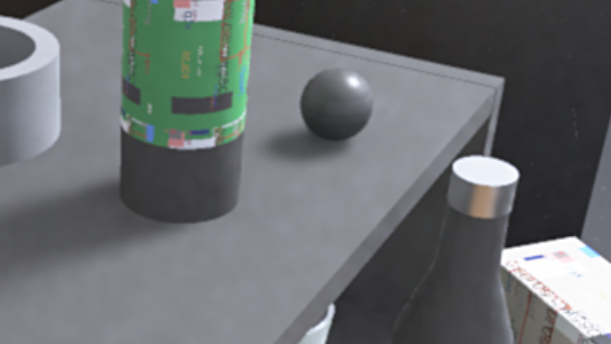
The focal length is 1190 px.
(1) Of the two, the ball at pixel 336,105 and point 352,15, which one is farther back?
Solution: Point 352,15.
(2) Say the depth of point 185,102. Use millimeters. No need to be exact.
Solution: 540 mm.
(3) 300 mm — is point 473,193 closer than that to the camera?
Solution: No.
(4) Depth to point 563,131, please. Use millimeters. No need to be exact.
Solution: 1258 mm.
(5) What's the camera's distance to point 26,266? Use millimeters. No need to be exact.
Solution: 520 mm.
